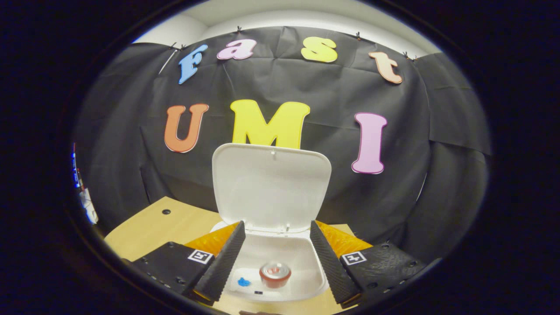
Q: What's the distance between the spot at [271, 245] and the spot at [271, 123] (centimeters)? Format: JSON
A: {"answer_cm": 49.7}
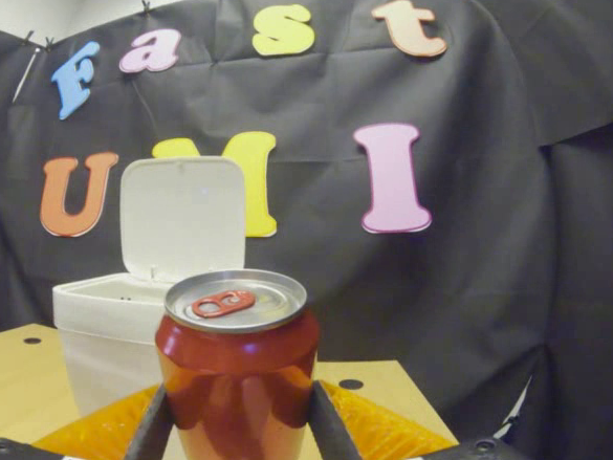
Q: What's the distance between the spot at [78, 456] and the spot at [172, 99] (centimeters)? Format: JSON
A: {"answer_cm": 102.4}
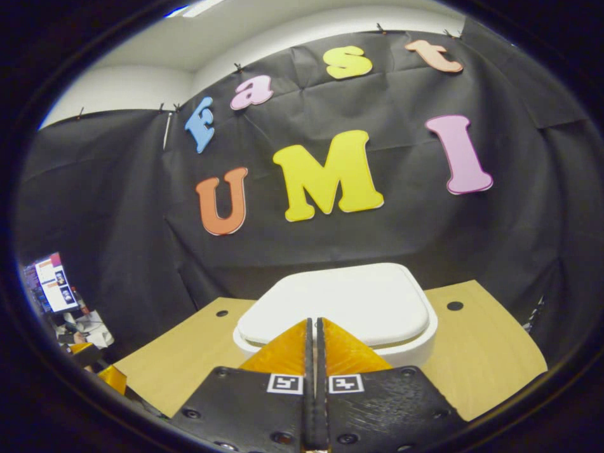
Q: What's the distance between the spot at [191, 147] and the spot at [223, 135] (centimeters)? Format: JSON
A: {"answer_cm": 23.8}
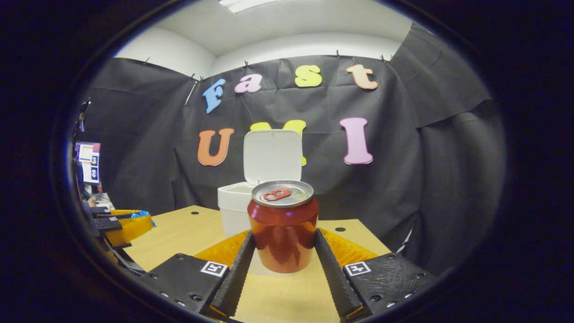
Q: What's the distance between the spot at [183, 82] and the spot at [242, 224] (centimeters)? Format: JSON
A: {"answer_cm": 153.4}
